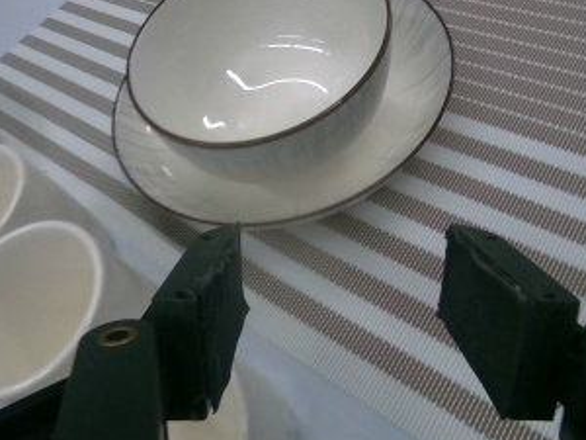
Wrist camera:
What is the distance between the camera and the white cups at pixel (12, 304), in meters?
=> 0.170 meters.
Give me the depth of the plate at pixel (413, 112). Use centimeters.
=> 21.8 centimeters.
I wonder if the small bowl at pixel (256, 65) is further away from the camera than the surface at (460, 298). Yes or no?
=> Yes.
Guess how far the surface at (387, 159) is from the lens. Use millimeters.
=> 213 millimeters.
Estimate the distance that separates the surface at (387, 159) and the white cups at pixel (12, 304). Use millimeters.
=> 177 millimeters.
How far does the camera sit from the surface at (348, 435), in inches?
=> 6.4 inches.
